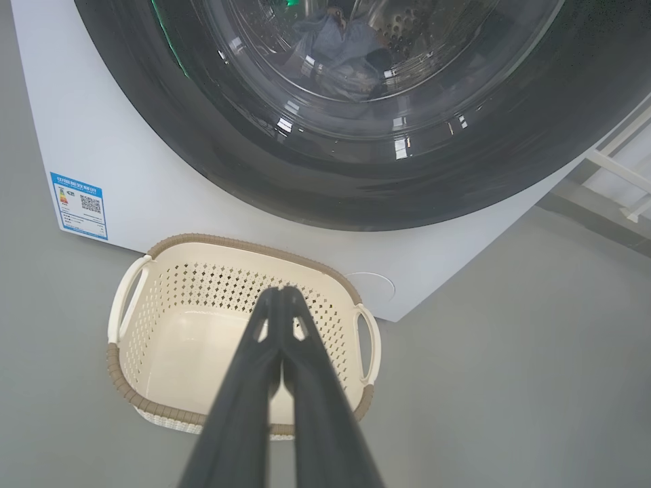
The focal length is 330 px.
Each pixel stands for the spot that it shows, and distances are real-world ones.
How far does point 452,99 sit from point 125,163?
1.165 ft

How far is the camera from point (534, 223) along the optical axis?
1.089 metres

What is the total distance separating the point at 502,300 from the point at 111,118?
31.58 inches

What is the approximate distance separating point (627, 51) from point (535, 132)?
0.259 ft

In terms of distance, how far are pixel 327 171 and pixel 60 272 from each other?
0.401m

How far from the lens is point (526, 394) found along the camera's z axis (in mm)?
623

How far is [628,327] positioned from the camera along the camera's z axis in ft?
2.985

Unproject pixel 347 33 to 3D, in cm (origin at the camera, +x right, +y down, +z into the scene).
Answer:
(2.3, -22.0, 34.0)

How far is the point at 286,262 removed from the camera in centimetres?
45.4

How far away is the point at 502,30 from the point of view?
0.285m

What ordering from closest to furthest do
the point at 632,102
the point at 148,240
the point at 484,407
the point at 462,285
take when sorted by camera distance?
1. the point at 632,102
2. the point at 148,240
3. the point at 484,407
4. the point at 462,285

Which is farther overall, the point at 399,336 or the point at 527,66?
the point at 399,336

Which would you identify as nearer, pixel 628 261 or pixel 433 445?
pixel 433 445

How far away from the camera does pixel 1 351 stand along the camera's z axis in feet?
1.122

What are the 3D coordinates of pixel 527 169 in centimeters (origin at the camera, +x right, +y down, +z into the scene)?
(18.4, -6.9, 31.7)

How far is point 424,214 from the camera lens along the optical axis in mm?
349

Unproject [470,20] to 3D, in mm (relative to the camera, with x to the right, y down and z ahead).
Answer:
(127, -196, 293)

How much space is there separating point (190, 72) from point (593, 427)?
0.848 meters

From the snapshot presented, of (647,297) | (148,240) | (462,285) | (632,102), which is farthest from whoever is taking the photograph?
(647,297)

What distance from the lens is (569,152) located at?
307 mm

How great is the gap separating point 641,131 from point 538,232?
0.419m

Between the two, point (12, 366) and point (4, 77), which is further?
point (4, 77)

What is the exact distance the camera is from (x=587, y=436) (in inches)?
24.17
